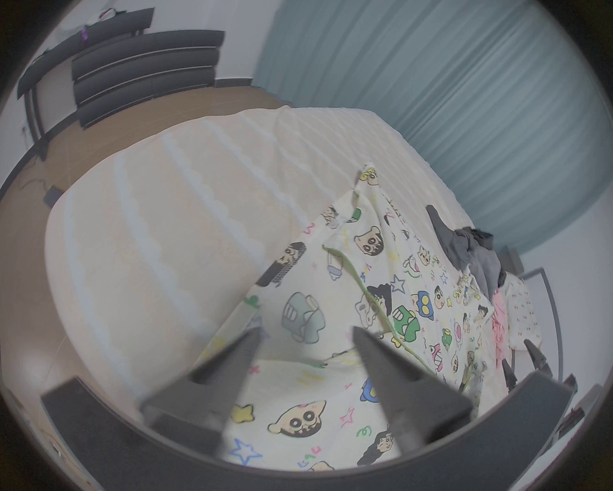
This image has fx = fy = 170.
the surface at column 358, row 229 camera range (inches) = 9.1
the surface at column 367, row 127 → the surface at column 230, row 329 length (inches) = 30.8
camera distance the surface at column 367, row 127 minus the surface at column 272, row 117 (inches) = 10.7
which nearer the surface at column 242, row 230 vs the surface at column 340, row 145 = surface at column 242, row 230
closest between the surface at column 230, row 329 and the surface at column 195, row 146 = surface at column 230, row 329
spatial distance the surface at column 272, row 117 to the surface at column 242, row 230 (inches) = 11.7
